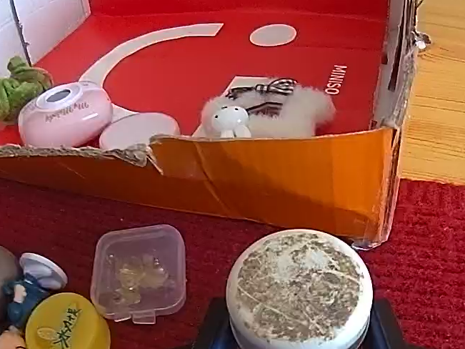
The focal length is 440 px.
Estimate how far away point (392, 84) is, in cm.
23.8
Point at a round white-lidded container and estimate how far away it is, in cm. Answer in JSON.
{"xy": [298, 292], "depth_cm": 9.9}
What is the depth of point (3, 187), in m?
0.196
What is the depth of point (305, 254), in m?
0.106
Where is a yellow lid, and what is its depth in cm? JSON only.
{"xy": [68, 335], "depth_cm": 12.7}
